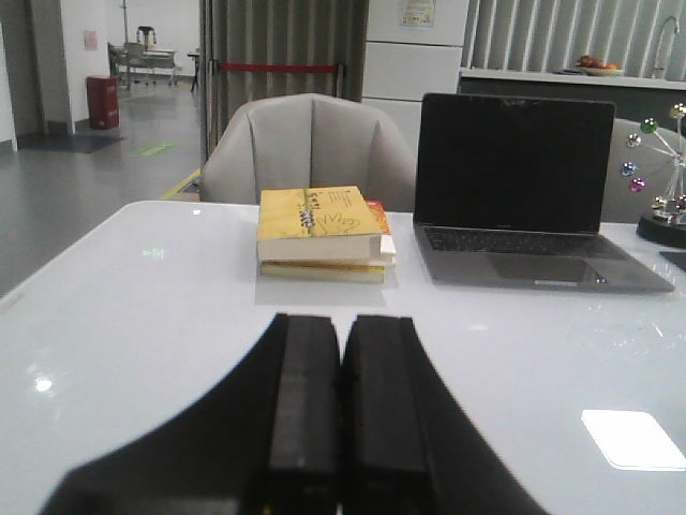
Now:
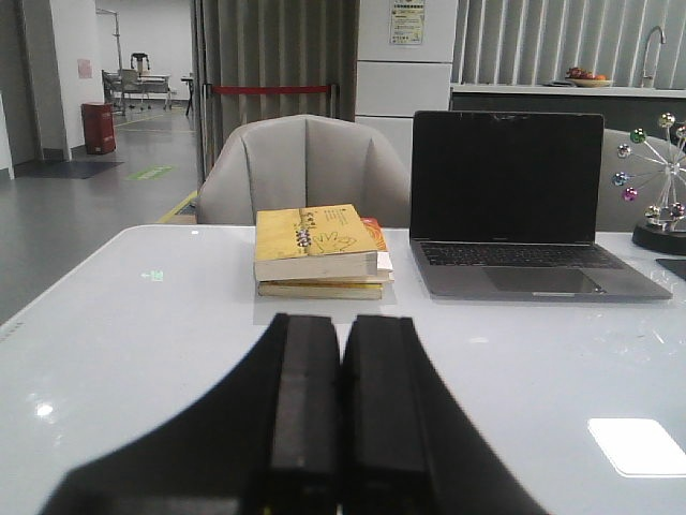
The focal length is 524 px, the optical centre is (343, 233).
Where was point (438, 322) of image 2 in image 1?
[439, 308]
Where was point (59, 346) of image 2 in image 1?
[60, 318]
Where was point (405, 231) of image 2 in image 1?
[409, 215]
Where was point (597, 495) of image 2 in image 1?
[592, 484]
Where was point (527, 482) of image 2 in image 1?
[523, 469]
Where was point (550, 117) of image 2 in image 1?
[560, 104]
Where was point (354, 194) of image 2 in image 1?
[359, 176]
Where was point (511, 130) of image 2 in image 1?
[520, 116]
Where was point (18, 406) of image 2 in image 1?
[18, 377]
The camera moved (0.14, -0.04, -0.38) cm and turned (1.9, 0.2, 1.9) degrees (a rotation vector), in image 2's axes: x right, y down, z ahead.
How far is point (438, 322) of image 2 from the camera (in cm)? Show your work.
In image 1: (439, 308)
Lens distortion: small
With the camera's turn undone = (439, 308) rotated by (-1.9, -0.2, -1.9) degrees = (440, 323)
Disparity in x = 440 − 438 = 2 px, too small to triangulate
Depth by eye ≈ 59.7 cm
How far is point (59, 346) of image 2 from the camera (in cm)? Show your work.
In image 1: (60, 318)
Lens distortion: small
With the camera's turn undone = (60, 318) rotated by (-1.9, -0.2, -1.9) degrees = (59, 346)
Disparity in x = 59 − 59 = 0 px, too small to triangulate
Depth by eye ≈ 53.6 cm
